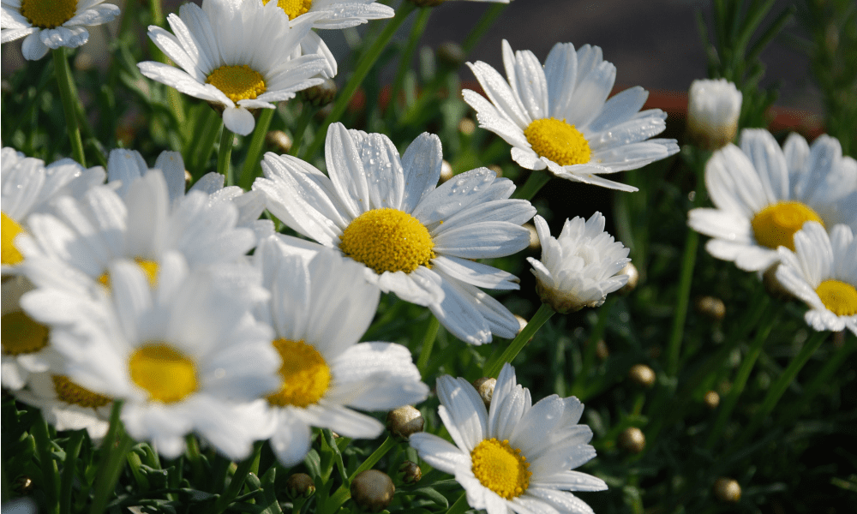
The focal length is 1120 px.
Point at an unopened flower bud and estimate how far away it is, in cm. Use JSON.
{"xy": [713, 113], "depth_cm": 23.2}
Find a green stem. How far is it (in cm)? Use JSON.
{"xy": [68, 103], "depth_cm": 17.9}
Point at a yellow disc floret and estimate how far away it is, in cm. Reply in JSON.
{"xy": [387, 241], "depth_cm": 16.3}
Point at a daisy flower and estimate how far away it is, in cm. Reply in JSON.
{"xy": [407, 224], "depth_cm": 16.5}
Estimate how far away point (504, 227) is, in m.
0.164
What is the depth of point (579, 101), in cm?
20.0
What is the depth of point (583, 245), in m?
0.167
